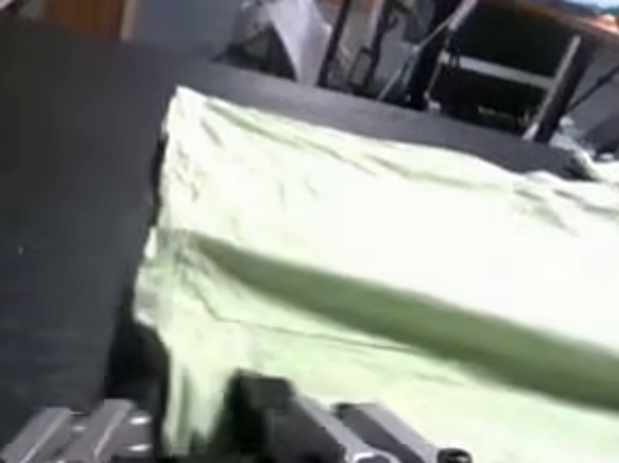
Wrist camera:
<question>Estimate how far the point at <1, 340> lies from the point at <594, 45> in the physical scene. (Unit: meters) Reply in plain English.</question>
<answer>2.448 m</answer>
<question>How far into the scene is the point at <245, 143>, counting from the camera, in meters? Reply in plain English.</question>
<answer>0.435 m, roughly.</answer>
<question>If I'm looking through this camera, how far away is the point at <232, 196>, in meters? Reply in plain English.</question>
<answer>Looks like 0.359 m.</answer>
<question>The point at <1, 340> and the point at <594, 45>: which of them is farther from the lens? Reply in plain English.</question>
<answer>The point at <594, 45>, by depth.</answer>
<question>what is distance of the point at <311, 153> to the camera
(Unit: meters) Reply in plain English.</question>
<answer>Roughly 0.451 m from the viewpoint.</answer>
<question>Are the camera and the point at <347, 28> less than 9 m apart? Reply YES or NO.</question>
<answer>YES</answer>
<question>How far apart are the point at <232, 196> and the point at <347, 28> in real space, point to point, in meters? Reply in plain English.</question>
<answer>Approximately 3.339 m.</answer>
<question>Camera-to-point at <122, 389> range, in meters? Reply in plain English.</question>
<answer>Close to 0.224 m.</answer>
